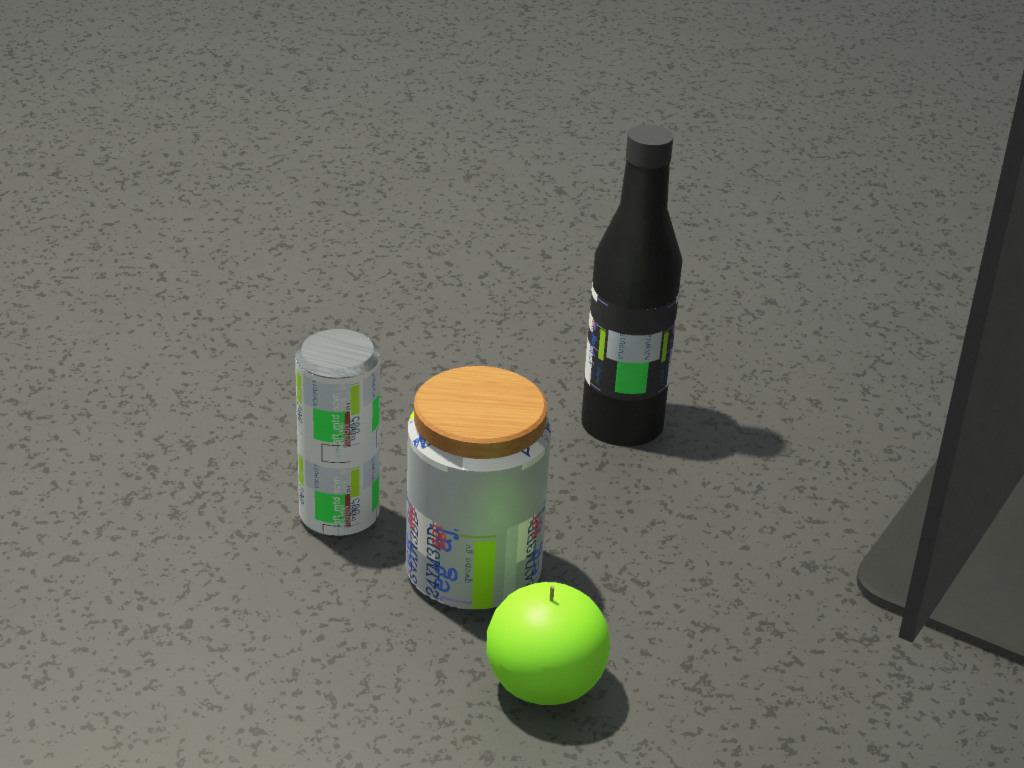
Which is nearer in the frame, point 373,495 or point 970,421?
point 970,421

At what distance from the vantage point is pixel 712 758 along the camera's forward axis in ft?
3.456

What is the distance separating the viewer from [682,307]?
1.459 meters

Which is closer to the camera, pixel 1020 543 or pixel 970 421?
pixel 970 421

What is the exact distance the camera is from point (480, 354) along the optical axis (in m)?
1.390

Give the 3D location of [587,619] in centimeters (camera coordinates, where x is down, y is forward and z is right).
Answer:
(13.6, 105.6, 4.4)

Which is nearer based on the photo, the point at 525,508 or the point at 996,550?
the point at 525,508

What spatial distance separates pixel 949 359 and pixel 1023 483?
0.170 meters

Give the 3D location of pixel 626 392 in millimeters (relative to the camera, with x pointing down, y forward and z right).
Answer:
(6, 1274, 80)

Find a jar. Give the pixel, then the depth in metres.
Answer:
(476, 486), 1.087 metres

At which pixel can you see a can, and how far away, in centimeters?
(338,431), 114.9 centimeters

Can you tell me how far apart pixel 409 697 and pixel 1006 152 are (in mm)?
490

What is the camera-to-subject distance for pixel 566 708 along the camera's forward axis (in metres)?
1.081

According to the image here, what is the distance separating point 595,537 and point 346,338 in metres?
0.215

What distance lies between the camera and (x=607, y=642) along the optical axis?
106.7cm

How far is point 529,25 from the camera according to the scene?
190.7 cm

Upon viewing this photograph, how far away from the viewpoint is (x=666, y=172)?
1201 mm

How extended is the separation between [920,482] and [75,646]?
0.577 metres

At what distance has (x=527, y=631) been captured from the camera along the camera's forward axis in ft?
3.432
